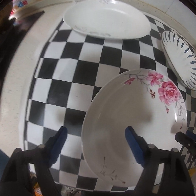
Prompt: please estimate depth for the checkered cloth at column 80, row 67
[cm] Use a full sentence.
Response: The range from the camera to the checkered cloth at column 80, row 67 is 15.4 centimetres.

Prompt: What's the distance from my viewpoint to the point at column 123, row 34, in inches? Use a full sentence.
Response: From the viewpoint of this photo, the point at column 123, row 34 is 6.3 inches away.

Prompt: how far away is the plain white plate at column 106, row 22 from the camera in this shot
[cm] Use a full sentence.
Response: The plain white plate at column 106, row 22 has a depth from the camera of 17.2 centimetres.

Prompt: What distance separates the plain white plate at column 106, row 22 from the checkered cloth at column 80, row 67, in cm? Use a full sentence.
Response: The Euclidean distance from the plain white plate at column 106, row 22 to the checkered cloth at column 80, row 67 measures 14.5 centimetres.

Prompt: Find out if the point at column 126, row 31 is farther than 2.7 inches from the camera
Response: Yes

